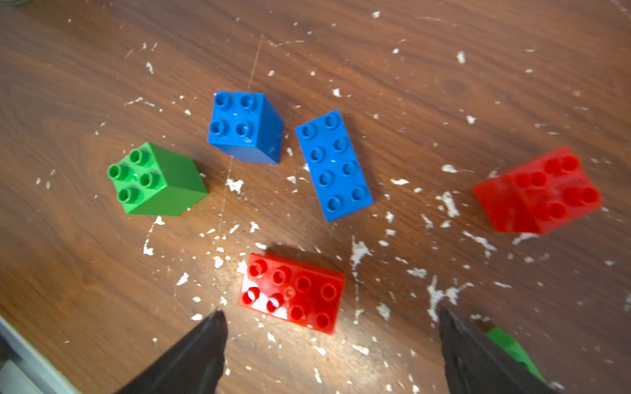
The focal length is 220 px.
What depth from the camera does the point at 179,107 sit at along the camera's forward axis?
0.615 ft

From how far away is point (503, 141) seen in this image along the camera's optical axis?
0.151 metres

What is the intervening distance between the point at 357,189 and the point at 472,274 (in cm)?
9.1

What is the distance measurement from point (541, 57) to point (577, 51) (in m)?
0.023

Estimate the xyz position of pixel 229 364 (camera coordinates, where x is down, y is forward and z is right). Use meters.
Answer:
(0.112, 0.159, -0.069)

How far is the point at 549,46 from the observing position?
154 mm

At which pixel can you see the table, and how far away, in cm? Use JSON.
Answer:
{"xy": [102, 68], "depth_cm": 20.3}

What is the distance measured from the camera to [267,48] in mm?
183

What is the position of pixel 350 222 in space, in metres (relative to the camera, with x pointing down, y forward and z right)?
(0.016, 0.159, 0.018)

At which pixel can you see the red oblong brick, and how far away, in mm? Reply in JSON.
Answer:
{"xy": [291, 293], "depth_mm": 140}

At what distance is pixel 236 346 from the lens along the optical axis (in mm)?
159

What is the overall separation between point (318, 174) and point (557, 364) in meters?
0.180

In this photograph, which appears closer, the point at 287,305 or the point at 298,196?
the point at 287,305

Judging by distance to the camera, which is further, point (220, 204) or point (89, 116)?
point (89, 116)

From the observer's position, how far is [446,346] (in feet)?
0.289

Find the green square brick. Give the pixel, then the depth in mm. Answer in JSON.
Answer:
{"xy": [155, 179], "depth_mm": 136}

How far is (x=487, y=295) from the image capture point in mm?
142

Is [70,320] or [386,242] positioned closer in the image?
[386,242]

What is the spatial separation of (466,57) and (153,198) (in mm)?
233

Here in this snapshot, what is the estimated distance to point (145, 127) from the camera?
0.621 ft
